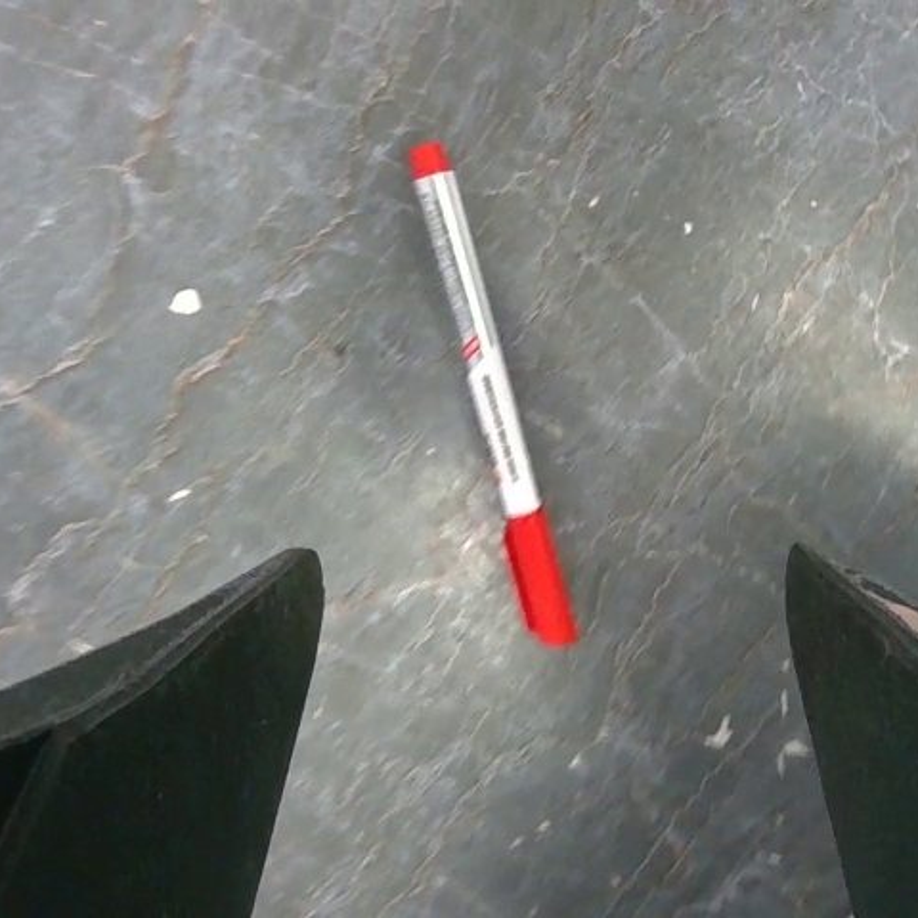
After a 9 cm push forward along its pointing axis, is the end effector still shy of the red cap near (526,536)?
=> Nope
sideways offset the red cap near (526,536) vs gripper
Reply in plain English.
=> For the fingers to line up with the red cap near (526,536), the hand should shift 0.7 cm left.
